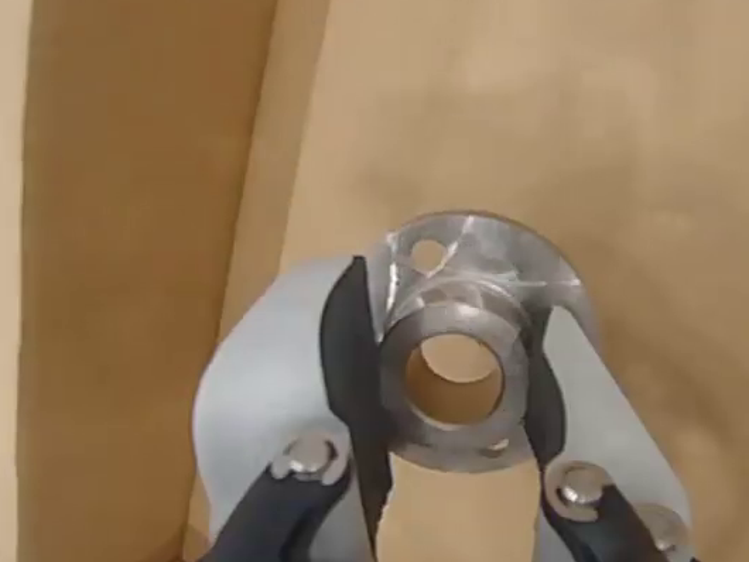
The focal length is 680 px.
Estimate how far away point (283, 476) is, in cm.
9.5
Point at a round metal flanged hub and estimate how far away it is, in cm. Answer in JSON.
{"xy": [471, 280], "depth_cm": 13.4}
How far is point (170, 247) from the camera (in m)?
0.17
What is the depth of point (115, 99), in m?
0.14
